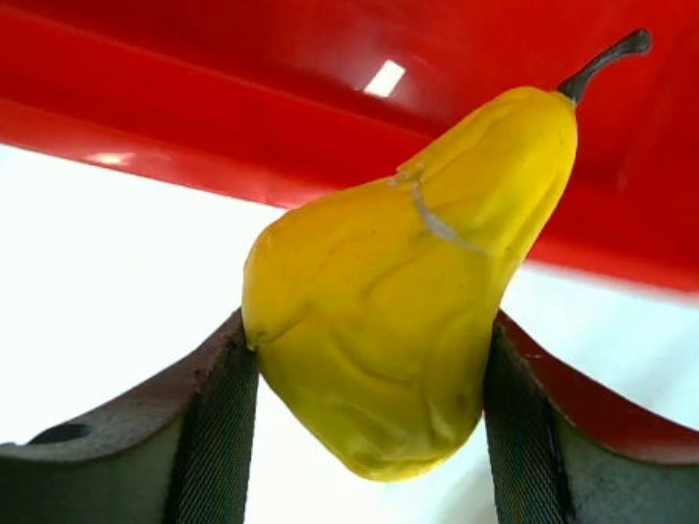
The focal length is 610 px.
Q: Which is more close to camera, the pear at (400, 311) or pixel (181, 309)?
A: the pear at (400, 311)
Q: Looking at this photo, what's the depth of pixel (61, 340) in centimetres? A rough figure will do. Write numbers in words.
A: twenty-nine centimetres
Q: How far from pixel (156, 147) is the pear at (400, 311) in centimetres? A rough figure will do. Write numbers in words.
A: twelve centimetres
